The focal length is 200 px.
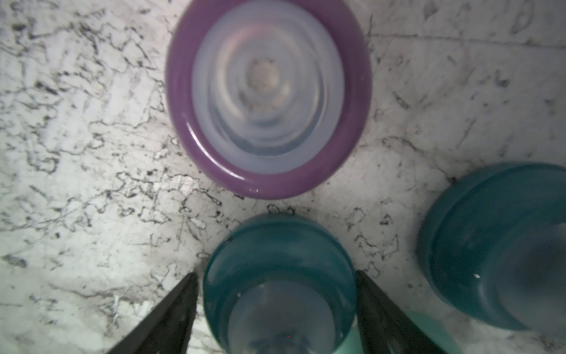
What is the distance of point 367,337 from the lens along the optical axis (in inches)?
3.24

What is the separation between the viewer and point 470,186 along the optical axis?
8.0cm

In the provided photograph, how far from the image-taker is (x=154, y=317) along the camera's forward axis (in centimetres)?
6.7

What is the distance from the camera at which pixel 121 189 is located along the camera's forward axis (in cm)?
8.5

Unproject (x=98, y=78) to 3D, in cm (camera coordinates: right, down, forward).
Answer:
(-6.6, -3.2, 7.4)

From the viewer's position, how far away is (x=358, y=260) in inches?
3.76

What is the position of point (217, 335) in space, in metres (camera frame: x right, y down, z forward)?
(-0.022, 0.058, 0.075)

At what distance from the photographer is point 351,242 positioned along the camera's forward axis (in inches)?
3.66

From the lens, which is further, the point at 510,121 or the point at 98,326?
the point at 98,326

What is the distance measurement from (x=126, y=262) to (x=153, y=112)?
0.068m

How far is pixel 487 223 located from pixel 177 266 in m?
0.130

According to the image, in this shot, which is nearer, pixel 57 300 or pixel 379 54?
pixel 379 54

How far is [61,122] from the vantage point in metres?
0.077

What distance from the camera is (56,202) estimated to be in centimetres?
8.6

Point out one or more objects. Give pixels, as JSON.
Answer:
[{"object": "purple collar", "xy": [269, 91]}, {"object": "teal collar", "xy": [276, 236]}]

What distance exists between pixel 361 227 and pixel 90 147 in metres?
0.119

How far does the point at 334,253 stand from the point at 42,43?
129 millimetres
